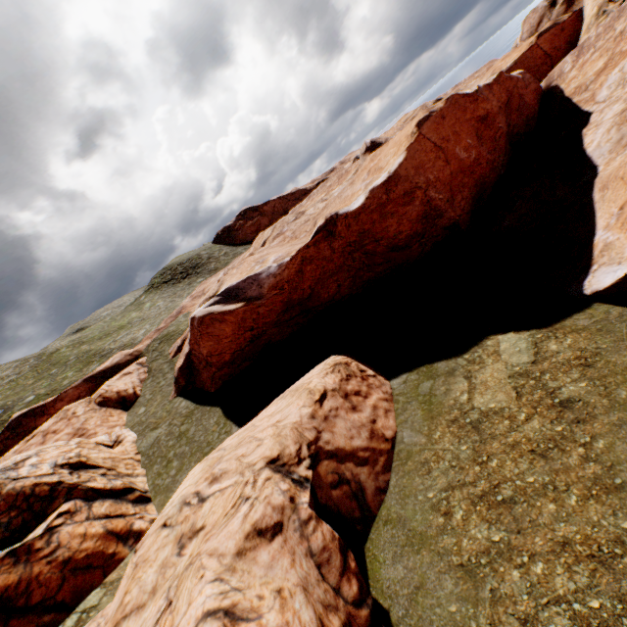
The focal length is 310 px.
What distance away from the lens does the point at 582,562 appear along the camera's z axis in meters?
7.76

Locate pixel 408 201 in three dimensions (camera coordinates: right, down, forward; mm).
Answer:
(6116, -7257, 20281)

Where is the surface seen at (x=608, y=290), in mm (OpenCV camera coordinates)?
(12720, -991, 13500)

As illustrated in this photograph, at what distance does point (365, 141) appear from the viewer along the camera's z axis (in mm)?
38844

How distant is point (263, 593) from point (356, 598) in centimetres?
246

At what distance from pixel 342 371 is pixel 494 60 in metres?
82.0

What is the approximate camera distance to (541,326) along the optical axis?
46.8 ft

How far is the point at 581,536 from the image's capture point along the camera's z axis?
8.16m

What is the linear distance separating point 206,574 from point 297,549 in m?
2.40

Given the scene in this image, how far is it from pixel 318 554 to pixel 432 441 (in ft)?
19.6

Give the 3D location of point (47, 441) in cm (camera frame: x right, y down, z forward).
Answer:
(-1962, 943, 2312)

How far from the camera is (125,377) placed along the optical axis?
96.1 feet

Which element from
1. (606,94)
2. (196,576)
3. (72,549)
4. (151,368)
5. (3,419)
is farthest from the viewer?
(3,419)

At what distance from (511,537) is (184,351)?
21.7m

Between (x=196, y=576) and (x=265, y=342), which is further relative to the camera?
(x=265, y=342)

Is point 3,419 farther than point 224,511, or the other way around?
point 3,419

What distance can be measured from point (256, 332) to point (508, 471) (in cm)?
1638

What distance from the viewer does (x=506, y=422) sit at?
11.5 meters

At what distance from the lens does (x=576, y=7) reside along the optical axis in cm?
4381

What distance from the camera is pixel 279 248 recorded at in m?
25.6

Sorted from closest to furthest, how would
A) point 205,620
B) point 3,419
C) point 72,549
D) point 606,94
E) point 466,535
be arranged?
point 205,620 → point 466,535 → point 72,549 → point 606,94 → point 3,419

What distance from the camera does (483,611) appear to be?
7.75 m

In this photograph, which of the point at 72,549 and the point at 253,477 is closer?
the point at 253,477
